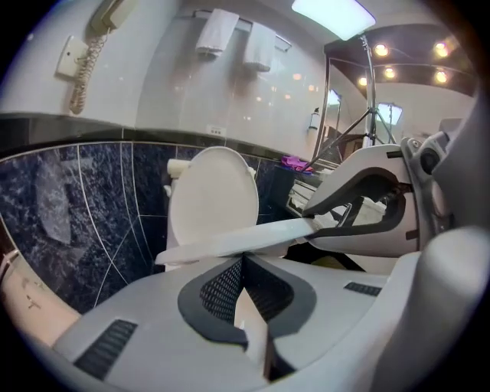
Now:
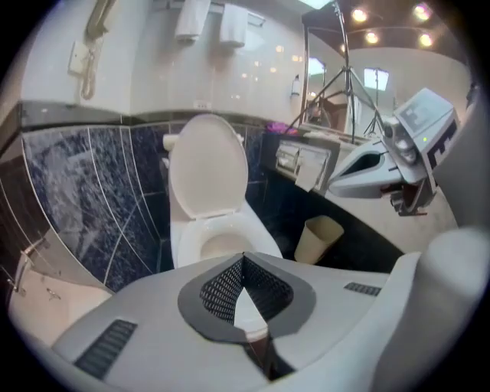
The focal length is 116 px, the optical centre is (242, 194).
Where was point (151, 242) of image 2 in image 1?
[143, 266]
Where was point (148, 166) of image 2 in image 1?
[149, 188]
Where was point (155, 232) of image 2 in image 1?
[149, 255]
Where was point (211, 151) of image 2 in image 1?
[221, 188]
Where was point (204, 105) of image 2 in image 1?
[218, 131]
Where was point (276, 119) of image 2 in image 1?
[291, 153]
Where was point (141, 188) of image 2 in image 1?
[138, 209]
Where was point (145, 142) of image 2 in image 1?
[147, 162]
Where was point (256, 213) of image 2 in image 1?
hidden
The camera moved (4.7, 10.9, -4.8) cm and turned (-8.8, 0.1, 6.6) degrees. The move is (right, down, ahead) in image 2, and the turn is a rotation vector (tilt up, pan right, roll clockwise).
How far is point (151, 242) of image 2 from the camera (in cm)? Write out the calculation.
In image 1: (143, 266)
Lens distortion: too large to triangulate
Estimated depth ≈ 62.3 cm
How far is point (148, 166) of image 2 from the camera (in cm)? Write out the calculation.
In image 1: (149, 188)
Lens distortion: too large to triangulate
Estimated depth ≈ 55.8 cm
